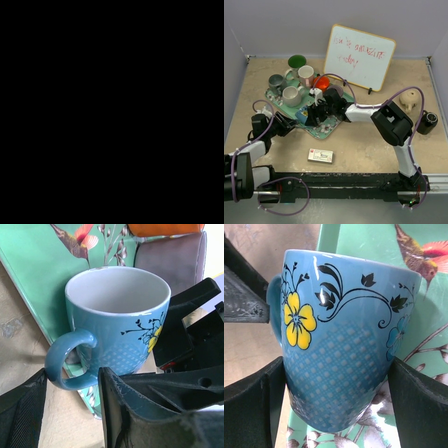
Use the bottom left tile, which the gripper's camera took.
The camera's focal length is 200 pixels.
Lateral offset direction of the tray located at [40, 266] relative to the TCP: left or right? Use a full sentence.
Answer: To line up with the tray located at [40, 266], the gripper must shift left.
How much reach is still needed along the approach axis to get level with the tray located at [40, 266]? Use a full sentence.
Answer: The forward offset of the tray located at [40, 266] from the gripper's fingertips along the tool axis is 6.6 centimetres.
